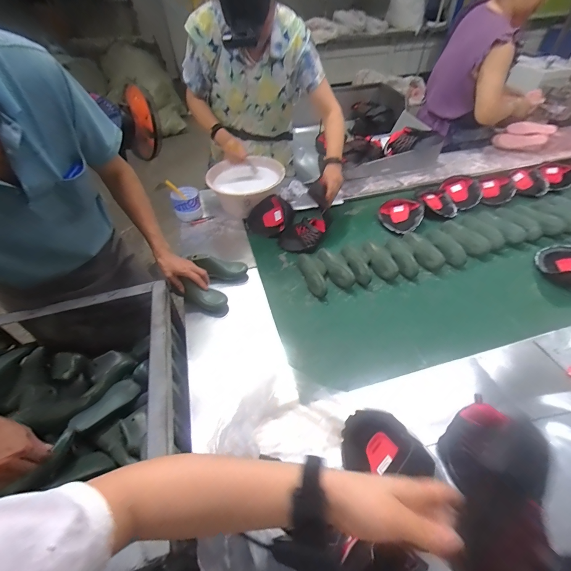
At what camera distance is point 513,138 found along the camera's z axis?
59.47 inches

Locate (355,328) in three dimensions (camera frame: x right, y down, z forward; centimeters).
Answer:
(20.5, 12.6, 88.9)

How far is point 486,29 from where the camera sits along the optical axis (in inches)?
52.57

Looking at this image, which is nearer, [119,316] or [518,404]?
[518,404]

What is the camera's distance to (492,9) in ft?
4.276

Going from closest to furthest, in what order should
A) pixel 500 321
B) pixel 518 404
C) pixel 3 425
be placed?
pixel 3 425 < pixel 518 404 < pixel 500 321

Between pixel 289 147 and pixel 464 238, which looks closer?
pixel 464 238

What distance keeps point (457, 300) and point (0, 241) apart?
1167 mm

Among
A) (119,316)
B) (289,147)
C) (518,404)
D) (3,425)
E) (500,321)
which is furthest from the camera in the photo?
(289,147)

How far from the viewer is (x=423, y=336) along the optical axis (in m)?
0.866

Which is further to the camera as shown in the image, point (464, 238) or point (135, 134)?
point (135, 134)

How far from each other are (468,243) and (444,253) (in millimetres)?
91

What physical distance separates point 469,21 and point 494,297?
1.352 m

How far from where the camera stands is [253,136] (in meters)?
1.259

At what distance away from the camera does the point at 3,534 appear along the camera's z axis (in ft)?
0.663

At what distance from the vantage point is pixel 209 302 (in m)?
0.863

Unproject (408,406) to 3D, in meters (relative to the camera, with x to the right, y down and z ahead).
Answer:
(0.277, 0.272, 0.679)

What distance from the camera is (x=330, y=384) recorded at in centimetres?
76.0

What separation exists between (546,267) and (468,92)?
3.023 ft

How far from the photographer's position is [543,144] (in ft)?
4.855

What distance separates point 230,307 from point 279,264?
0.264 m

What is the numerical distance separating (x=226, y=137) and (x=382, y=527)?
124.5 cm

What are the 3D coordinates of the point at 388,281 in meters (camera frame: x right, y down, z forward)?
(0.336, -0.012, 0.983)
